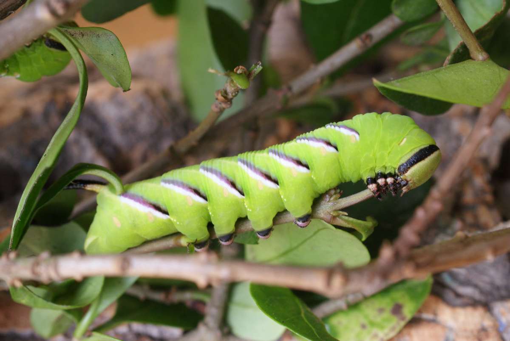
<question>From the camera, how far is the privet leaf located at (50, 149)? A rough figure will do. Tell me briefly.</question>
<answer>Approximately 0.14 meters.</answer>
